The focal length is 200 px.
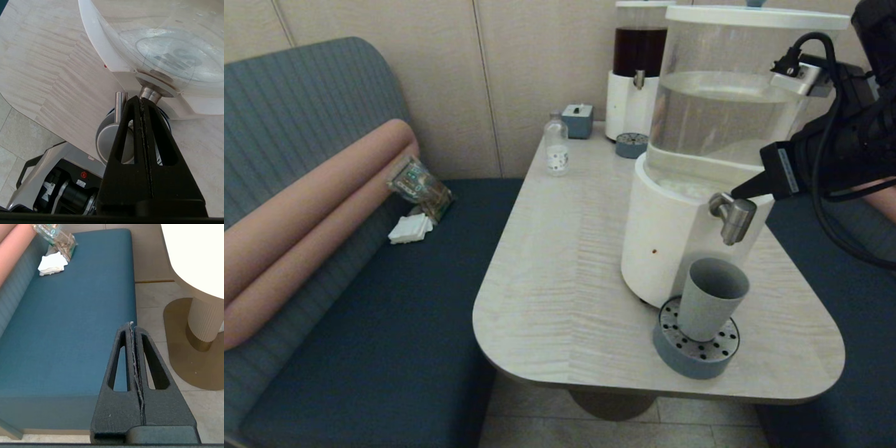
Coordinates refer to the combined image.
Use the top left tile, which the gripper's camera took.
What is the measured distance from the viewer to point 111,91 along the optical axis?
37.2 cm

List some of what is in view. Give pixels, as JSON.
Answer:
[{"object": "cup", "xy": [107, 144]}]

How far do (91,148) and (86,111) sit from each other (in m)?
0.071

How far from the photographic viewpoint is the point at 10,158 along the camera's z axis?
49.56 inches

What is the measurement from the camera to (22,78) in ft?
1.339

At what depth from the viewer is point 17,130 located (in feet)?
4.056

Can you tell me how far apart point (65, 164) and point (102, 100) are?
0.641 m

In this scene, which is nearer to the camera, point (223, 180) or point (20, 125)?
point (223, 180)

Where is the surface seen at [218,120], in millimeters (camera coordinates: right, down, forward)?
(187, 15, 344)

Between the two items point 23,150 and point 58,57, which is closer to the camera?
point 58,57

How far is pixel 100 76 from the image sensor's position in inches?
14.86

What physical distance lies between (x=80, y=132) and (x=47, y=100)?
0.302 ft

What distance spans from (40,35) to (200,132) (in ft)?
1.181

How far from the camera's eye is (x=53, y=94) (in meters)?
0.395

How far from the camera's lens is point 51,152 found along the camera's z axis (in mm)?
941

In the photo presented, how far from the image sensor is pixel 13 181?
1251 mm

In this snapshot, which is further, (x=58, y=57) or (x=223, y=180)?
(x=58, y=57)

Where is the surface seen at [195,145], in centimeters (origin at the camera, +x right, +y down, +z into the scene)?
(14.8, 6.1, 35.0)
